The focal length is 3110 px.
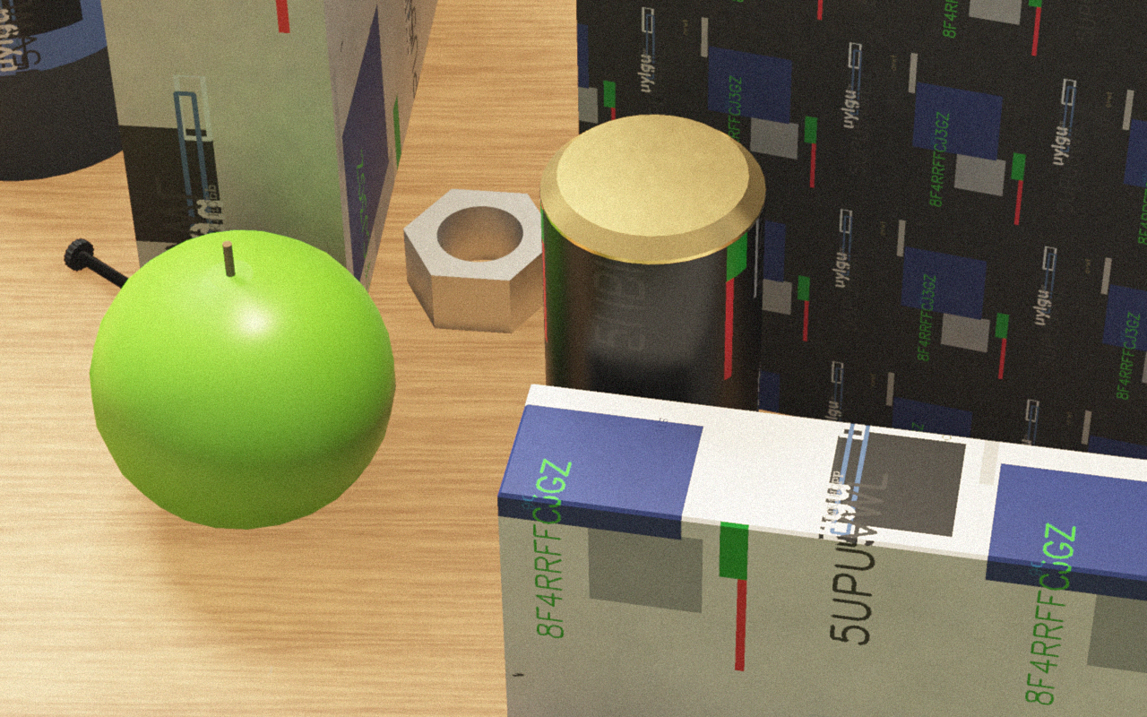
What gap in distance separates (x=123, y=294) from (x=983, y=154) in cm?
22.4

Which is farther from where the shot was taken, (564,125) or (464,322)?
(564,125)

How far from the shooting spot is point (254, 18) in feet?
2.638

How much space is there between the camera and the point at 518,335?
0.886m

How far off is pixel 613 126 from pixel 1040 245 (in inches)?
4.89

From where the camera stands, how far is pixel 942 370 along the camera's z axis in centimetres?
83.0

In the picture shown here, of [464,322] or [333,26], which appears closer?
[333,26]

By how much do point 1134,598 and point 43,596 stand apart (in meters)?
0.290

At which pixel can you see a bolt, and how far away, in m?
[85, 258], 0.905 m

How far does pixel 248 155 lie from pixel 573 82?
166 millimetres

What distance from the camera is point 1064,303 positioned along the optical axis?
0.802 meters

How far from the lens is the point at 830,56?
0.773 meters

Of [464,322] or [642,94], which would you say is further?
[464,322]

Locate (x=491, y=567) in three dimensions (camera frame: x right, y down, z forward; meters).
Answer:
(-0.022, 0.055, 0.819)

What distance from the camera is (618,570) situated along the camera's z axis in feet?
2.361

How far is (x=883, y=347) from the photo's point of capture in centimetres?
83.1

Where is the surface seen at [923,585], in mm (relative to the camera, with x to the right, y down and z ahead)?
(79, 51, 703)

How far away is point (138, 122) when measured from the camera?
0.832 m
